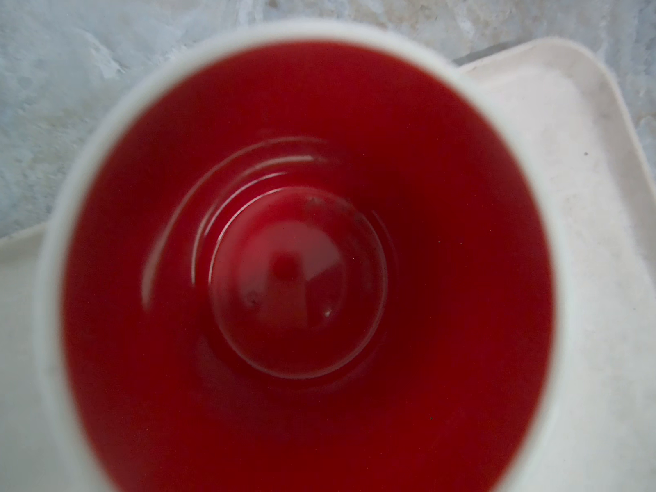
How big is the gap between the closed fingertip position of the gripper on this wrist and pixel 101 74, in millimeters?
157

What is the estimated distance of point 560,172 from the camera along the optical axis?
14.9 cm

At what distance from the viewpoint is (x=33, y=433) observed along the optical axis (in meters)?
0.101

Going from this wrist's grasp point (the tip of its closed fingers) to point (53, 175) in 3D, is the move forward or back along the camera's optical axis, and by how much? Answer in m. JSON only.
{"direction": "forward", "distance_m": 0.018}

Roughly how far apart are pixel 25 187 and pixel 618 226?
0.280 m

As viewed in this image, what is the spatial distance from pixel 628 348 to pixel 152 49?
0.268 meters

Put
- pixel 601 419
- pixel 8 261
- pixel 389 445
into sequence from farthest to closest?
pixel 601 419
pixel 8 261
pixel 389 445

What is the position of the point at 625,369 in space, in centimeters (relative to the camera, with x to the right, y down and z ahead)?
(15.1, 5.9, 14.7)

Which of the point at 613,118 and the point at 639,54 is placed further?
the point at 639,54

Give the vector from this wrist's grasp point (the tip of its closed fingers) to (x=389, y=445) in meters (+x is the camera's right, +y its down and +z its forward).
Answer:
(0.021, -0.007, -0.025)

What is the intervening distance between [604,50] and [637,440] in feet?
0.634

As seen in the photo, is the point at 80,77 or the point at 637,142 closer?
the point at 80,77

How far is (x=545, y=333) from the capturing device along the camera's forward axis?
0.174 ft

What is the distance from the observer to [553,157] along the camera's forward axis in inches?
5.85

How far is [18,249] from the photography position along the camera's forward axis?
98 mm

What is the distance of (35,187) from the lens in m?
0.110

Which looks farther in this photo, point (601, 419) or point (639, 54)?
point (639, 54)

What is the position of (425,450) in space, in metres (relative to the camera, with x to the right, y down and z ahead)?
(0.021, 0.042, 0.061)

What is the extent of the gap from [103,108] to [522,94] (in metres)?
0.200

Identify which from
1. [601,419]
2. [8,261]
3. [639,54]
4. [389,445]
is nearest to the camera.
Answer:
[389,445]

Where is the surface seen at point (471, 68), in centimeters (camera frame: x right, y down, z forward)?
(6.5, -7.6, 13.2)

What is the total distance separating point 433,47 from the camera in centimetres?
14.6

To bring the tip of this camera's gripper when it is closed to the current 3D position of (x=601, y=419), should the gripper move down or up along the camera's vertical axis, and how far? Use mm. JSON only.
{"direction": "down", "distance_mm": 28}

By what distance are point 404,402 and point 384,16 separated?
6.38 inches

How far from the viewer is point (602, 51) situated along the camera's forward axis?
0.536 ft

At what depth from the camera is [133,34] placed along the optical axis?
121 millimetres

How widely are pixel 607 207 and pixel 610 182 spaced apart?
0.042ft
